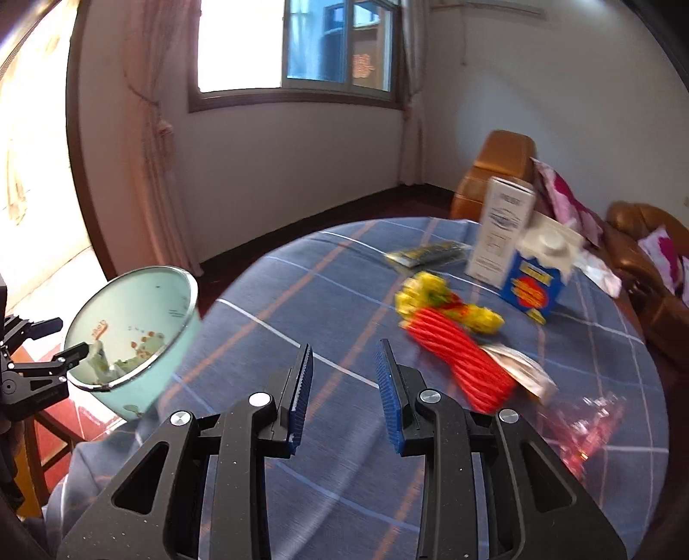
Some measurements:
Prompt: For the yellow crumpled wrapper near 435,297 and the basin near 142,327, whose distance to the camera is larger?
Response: The basin

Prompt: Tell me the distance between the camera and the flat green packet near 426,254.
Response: About 330 mm

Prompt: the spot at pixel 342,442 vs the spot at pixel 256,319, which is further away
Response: The spot at pixel 256,319

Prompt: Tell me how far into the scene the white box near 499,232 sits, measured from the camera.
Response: About 270 mm

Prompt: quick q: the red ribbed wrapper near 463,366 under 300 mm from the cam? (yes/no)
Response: Yes

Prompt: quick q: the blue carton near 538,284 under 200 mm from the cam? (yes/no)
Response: No

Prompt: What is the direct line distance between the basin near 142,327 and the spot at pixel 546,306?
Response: About 589 mm

